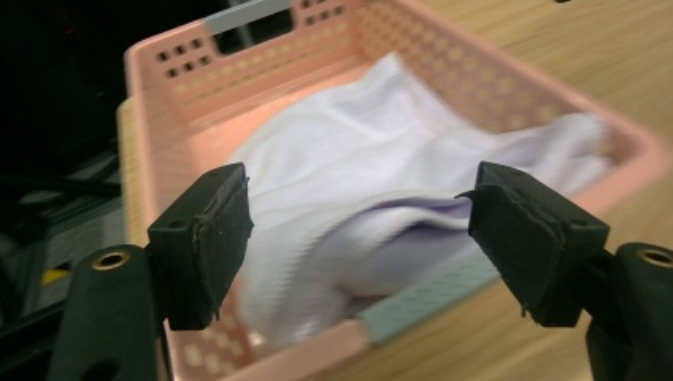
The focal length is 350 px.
Can you tell how far the point at (153,27) is from the camera, in inches? Answer in a sentence. The estimated depth of the point at (153,27) from the camera is 48.6 inches.
how far is it the point at (215,235) to the point at (153,27)
[inches] Answer in a sentence. From the point at (215,235) to the point at (153,27) it is 57.2 inches.
In this picture, how far from the camera is the point at (518,72), in inches? Answer in a sentence. The distance between the lens and the point at (518,72) is 7.5 inches.
distance from camera to the point at (86,177), in inches? Answer in a sentence. From the viewpoint of this photo, the point at (86,177) is 50.9 inches away.
Compare the depth of the point at (375,226) and the point at (486,324). Which is farther? Answer in a sentence. Looking at the point at (375,226) and the point at (486,324), the one further back is the point at (486,324).
What's the depth of the point at (442,175) in this frame, in inches? Answer in a sentence. In camera coordinates, the point at (442,175) has a depth of 8.2 inches.
Depth to the point at (215,235), please. [inches] Answer in a sentence. The photo places the point at (215,235) at a depth of 2.9 inches.
